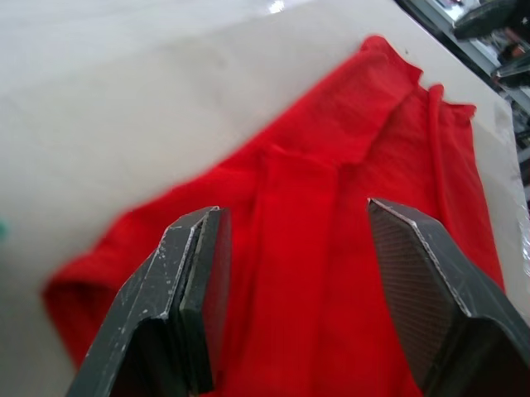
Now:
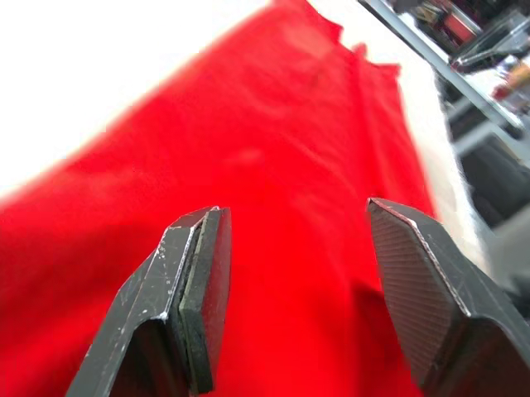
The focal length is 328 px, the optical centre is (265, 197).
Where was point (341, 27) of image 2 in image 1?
[421, 71]
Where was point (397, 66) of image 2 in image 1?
[471, 106]
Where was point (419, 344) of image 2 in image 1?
on the gripper
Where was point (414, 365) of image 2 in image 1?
on the gripper
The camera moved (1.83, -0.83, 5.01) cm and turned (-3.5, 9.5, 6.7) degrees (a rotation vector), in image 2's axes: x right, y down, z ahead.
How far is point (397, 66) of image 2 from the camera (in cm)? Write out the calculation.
Same point in image 1: (471, 106)
Lens distortion: small
With the camera's turn undone = (471, 106) rotated by (3.5, -9.5, -6.7) degrees = (393, 73)
Disparity in y = 73 - 66 = 7 px, too small to triangulate
Depth ≈ 41.0 cm
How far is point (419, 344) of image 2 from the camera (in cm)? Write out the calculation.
Same point in image 1: it moves with the camera, so can't triangulate
Depth ≈ 6.6 cm
